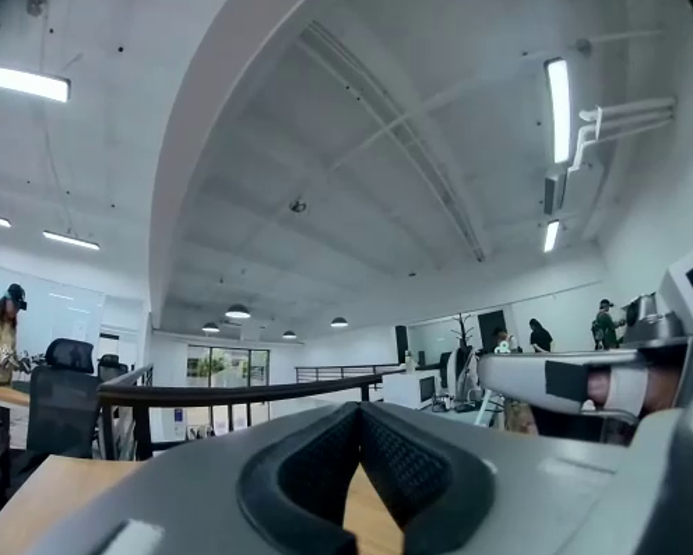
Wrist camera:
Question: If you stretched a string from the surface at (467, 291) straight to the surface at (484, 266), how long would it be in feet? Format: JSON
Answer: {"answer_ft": 2.8}

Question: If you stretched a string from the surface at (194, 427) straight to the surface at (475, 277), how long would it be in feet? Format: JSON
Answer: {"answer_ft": 34.4}

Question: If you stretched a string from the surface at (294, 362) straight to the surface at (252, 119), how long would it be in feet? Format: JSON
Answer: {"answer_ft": 24.0}

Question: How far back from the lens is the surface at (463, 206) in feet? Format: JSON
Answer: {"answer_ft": 10.6}

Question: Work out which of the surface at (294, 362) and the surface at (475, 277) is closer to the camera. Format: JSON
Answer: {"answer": "surface at (475, 277)"}

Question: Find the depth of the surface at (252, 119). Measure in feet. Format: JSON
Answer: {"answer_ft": 7.2}

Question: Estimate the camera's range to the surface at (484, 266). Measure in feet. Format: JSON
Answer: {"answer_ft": 17.1}

